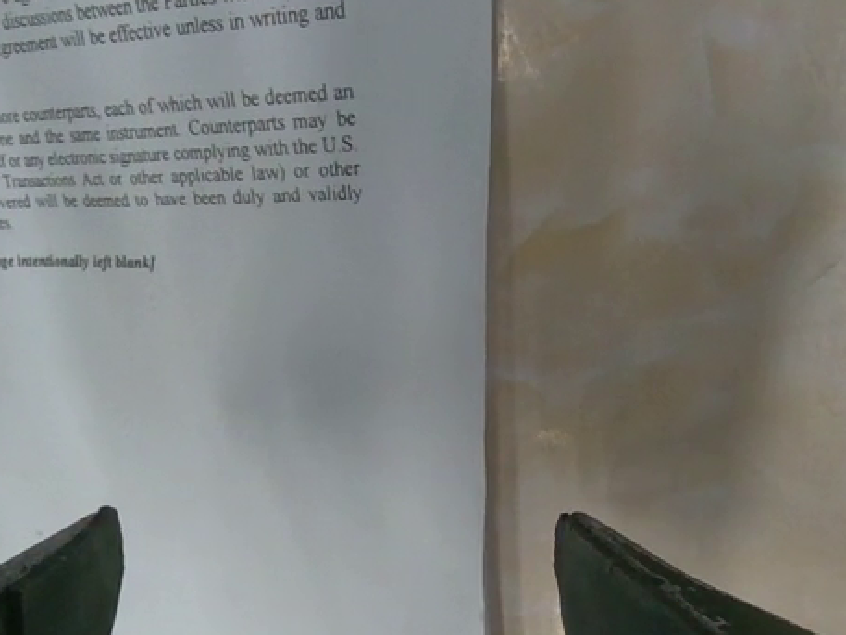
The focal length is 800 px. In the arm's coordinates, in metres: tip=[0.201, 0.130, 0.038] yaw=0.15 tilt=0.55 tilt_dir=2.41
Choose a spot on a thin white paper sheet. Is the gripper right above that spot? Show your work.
Thin white paper sheet: pixel (76, 197)
Where the gripper would land: (381, 464)
Gap right in the image: about -0.067 m
Gap up in the image: about 0.051 m
Image right, in the arm's axes = (cos(yaw), sin(yaw)) = (cos(0.15), sin(0.15)) = (0.989, 0.149)
Image up, in the arm's axes = (-sin(yaw), cos(yaw)) = (-0.149, 0.989)
Move = gap right * image right + gap up * image up = -0.067 * (0.989, 0.149) + 0.051 * (-0.149, 0.989) = (-0.074, 0.040) m
New position = tip + move = (0.201, 0.130) + (-0.074, 0.040) = (0.127, 0.170) m
Length of the move = sqrt((-0.074)^2 + 0.040^2) = 0.084 m
Lined up (within 0.02 m)? 0.084 >= 0.02, so no
